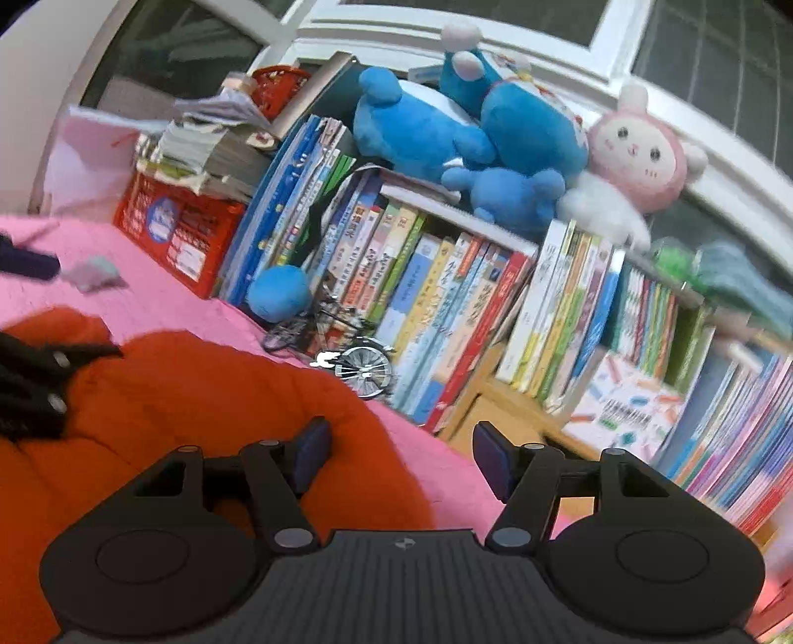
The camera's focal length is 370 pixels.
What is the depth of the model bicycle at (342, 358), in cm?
43.5
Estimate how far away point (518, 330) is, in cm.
42.3
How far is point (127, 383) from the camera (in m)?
0.112
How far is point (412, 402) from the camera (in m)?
0.432
